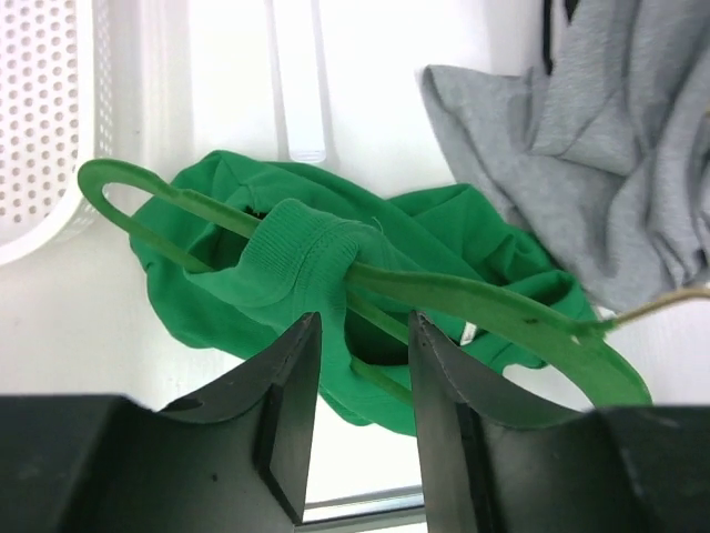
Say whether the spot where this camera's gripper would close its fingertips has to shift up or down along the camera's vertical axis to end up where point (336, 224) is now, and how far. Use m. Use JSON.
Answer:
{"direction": "up", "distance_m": 0.036}

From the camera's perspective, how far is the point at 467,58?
0.379m

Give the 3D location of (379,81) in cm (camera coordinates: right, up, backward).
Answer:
(1.7, 15.8, -36.9)

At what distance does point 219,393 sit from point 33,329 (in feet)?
1.090

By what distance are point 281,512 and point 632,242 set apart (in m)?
0.341

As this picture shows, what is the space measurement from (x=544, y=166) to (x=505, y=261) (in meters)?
0.093

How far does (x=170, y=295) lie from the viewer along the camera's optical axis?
0.296 meters

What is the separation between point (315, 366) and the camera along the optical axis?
133mm

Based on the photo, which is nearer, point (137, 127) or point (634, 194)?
point (634, 194)

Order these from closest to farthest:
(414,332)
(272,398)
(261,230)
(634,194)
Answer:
(272,398) → (414,332) → (261,230) → (634,194)

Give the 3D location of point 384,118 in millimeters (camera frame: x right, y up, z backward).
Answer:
(20, 126, -367)

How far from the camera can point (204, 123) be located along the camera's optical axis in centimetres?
34.9

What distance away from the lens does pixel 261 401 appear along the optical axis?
0.248ft

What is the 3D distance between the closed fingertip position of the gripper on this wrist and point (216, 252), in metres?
0.152

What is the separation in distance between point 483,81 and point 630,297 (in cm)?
20.9

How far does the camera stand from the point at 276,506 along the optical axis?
81 mm

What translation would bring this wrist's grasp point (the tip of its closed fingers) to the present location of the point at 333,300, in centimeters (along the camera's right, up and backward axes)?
(-1.2, 0.6, -2.7)

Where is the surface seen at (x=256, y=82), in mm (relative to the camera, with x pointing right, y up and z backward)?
(-86, 152, -356)

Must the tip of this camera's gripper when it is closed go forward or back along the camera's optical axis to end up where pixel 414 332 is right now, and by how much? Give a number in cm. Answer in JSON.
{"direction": "back", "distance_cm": 1.8}

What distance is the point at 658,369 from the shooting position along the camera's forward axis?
0.381 metres

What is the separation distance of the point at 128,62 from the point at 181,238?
161mm

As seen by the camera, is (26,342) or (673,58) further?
(26,342)

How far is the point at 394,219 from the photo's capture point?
0.324 metres

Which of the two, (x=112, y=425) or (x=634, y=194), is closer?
(x=112, y=425)

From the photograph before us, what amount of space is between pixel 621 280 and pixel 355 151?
231mm

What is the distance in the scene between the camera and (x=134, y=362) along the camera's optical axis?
33.3 centimetres

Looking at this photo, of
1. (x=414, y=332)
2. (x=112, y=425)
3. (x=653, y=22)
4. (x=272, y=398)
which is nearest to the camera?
(x=112, y=425)
